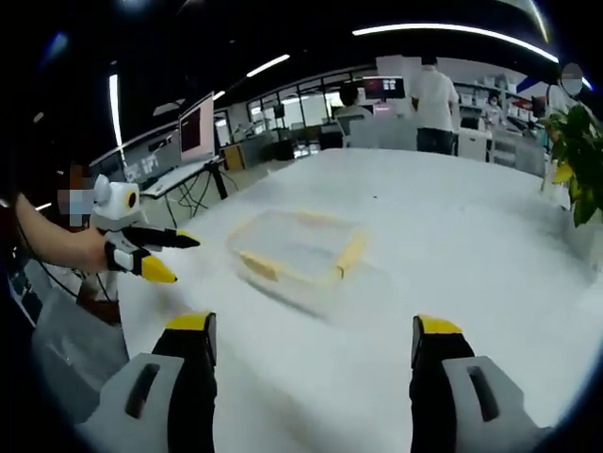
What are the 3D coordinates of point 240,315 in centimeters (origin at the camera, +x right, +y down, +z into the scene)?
(-9.2, 11.5, 24.1)

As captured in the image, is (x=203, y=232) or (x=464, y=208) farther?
(x=203, y=232)

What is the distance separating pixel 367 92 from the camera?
8.458ft

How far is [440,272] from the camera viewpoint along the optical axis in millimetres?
234

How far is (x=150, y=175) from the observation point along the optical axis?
375.4cm

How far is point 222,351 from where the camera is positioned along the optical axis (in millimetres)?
193

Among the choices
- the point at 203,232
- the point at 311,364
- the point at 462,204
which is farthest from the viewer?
the point at 203,232

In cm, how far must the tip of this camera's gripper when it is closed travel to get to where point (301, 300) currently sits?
12.9

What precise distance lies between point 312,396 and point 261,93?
6.224 m

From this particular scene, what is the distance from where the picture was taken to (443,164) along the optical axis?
24.60 inches

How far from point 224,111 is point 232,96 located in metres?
0.539

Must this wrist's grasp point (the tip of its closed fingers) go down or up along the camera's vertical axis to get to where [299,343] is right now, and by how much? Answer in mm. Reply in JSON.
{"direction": "down", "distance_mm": 70}

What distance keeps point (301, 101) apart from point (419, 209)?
17.714 feet

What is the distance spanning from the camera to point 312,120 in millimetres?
4741

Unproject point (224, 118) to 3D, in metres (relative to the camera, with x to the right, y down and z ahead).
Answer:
(-2.450, -3.228, 4.800)

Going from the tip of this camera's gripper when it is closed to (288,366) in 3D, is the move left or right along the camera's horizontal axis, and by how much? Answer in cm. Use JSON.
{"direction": "left", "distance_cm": 3.2}

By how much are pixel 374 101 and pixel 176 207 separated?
3159 millimetres

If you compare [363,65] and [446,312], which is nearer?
[446,312]

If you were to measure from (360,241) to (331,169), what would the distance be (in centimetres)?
56.6

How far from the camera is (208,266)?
0.345 m

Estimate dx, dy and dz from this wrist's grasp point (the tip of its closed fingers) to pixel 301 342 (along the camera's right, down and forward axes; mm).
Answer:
(-19, 69, 69)

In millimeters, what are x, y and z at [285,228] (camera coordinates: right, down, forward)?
(-47, -2, 409)

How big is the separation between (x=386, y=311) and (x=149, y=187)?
876 mm

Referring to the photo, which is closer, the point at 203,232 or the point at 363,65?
the point at 203,232

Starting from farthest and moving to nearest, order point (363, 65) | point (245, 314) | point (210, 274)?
point (363, 65)
point (210, 274)
point (245, 314)

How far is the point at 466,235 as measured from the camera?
281 millimetres

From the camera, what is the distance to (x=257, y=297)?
0.264 m
